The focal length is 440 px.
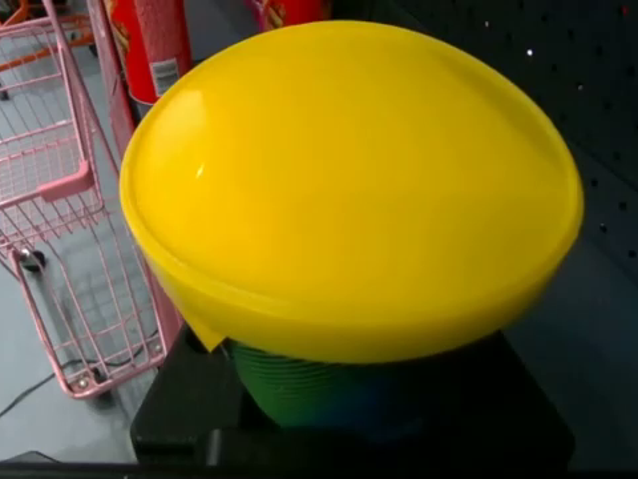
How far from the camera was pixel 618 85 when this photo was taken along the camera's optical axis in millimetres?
280

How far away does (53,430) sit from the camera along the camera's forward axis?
1.01 meters

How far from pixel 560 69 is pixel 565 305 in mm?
162

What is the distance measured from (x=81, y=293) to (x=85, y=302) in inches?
1.47

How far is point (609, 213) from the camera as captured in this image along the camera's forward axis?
0.32 m

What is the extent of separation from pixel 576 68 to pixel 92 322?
1222 millimetres

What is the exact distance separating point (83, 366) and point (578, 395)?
3.750 ft

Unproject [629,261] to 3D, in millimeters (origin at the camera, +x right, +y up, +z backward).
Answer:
(213, -15, -315)

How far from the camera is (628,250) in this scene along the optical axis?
1.032 ft

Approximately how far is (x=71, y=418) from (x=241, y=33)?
3.280ft

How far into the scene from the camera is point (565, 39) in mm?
302

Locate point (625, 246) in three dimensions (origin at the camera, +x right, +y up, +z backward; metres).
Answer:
(0.211, -0.005, -0.316)

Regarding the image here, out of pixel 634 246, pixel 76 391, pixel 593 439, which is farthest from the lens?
pixel 76 391

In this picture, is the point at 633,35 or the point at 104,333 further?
the point at 104,333

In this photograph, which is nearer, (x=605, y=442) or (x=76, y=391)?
(x=605, y=442)

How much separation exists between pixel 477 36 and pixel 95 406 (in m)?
1.12

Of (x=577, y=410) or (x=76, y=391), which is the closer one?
(x=577, y=410)

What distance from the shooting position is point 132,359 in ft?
3.53

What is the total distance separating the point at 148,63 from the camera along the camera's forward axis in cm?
37.3

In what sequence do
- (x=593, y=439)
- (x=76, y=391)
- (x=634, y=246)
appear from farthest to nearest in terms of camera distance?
(x=76, y=391) → (x=634, y=246) → (x=593, y=439)

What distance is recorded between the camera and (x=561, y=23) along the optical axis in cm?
29.9

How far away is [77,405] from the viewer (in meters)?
1.04

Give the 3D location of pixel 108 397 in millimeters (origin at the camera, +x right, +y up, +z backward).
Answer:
(-529, -396, -1055)
